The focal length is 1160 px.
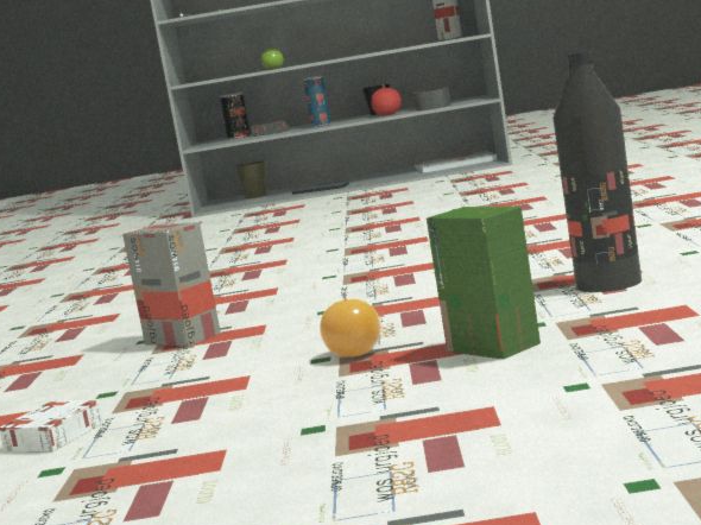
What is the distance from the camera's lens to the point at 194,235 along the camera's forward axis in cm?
162.4

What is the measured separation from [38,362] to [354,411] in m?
0.65

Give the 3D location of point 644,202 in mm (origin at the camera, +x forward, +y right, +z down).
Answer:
(2152, 546, -111)

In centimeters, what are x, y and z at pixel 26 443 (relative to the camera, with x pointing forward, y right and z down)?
(125.0, -34.6, 19.3)

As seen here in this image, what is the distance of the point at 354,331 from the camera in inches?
54.24

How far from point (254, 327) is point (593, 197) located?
51.2 centimetres

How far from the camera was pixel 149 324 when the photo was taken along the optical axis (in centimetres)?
165.4

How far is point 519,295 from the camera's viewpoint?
1305 mm

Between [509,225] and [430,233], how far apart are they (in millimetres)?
95

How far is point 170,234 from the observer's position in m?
1.59

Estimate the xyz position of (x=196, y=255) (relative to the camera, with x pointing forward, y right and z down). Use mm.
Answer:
(1627, -215, -9)

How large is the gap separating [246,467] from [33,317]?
1.05 m

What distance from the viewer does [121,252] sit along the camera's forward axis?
8.731ft

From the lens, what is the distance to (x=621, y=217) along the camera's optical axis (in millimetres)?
1507

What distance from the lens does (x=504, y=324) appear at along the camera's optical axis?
1290 millimetres

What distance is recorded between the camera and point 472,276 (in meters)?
1.30

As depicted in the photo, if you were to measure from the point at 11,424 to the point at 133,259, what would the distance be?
419mm

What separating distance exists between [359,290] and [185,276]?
305 millimetres
